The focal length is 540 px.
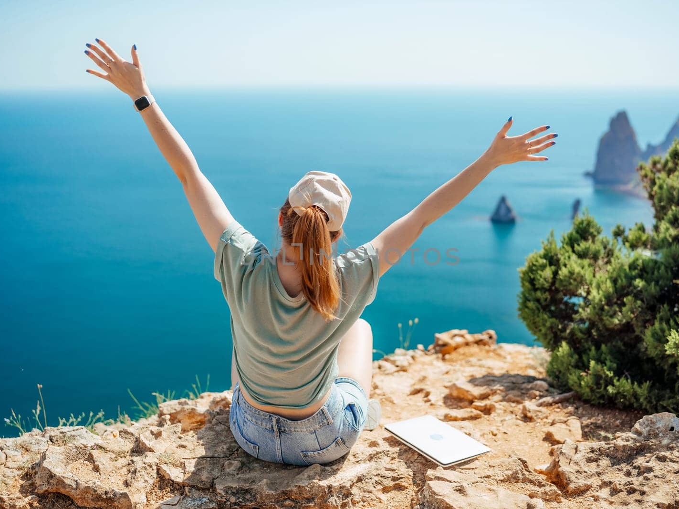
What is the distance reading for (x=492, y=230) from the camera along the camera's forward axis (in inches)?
880

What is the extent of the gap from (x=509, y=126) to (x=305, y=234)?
36.1 inches

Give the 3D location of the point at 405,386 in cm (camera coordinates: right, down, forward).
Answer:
(47, 94, 388)

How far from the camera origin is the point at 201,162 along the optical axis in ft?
49.5

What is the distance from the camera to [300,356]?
1860 millimetres

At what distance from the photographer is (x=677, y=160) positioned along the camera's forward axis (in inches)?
152

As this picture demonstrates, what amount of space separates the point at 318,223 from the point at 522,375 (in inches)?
102

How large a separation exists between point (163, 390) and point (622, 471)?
5160mm

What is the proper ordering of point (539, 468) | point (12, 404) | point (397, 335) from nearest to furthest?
point (539, 468)
point (12, 404)
point (397, 335)

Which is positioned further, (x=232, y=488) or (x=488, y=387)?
(x=488, y=387)

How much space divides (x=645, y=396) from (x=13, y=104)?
9.40m

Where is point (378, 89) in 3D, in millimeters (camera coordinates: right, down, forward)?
(2956, -12609, 41523)

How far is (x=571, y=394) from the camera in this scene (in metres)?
3.32

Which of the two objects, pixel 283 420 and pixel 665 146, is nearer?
pixel 283 420

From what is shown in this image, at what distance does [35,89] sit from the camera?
938 cm

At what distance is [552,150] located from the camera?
37962 mm

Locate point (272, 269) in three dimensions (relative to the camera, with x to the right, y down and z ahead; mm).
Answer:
(-223, 51, 1810)

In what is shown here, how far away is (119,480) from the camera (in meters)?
2.07

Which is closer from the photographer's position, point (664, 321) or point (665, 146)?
point (664, 321)

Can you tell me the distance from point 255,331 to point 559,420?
2.02 meters

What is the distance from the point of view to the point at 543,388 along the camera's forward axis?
347 cm

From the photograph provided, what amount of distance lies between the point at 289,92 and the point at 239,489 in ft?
87.7

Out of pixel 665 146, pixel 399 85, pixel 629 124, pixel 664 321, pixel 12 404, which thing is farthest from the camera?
pixel 399 85
